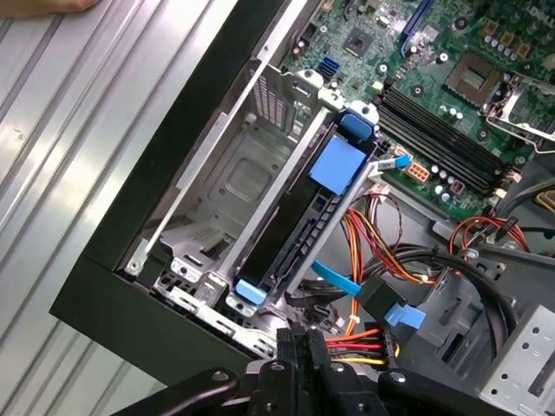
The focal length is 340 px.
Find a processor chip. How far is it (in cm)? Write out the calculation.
Position in the image: (473, 80)
Edges: (455, 66), (492, 91)
Size in the image = √((492 − 455)² + (91 − 66)²) = 45 px
Actual size ≈ 4.2 cm
Distance from the camera = focal length × actual size / size in the image = 340 × 4.2 / 45 = 31.7 cm
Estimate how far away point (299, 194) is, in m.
0.19
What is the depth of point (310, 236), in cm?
19.6
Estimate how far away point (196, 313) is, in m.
0.18
